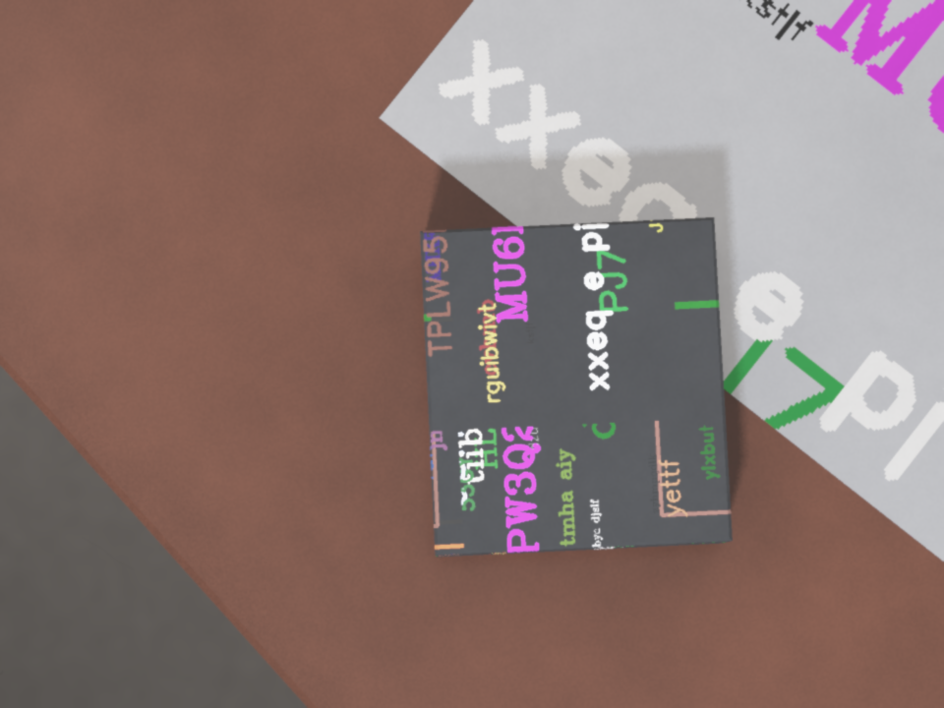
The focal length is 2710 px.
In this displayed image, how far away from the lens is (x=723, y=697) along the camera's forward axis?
27.31 inches

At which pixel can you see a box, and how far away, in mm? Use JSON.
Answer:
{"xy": [575, 386], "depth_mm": 670}

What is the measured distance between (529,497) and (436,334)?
0.05 m

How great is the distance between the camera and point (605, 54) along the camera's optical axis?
0.71 metres

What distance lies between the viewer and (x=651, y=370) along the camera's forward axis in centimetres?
67.1

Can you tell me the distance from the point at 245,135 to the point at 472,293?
8.0cm

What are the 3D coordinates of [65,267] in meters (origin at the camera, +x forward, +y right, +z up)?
(0.704, -0.105, 0.022)

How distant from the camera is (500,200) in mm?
705

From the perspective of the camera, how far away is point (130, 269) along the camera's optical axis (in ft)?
2.31

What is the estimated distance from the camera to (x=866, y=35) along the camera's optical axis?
70.9cm

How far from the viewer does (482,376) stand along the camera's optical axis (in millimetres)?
671

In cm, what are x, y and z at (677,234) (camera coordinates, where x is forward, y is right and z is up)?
(67.4, 5.1, 3.0)

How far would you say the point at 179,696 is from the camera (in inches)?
63.38

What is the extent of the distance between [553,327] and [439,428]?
0.04 m

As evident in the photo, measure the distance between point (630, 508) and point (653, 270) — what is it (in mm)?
59
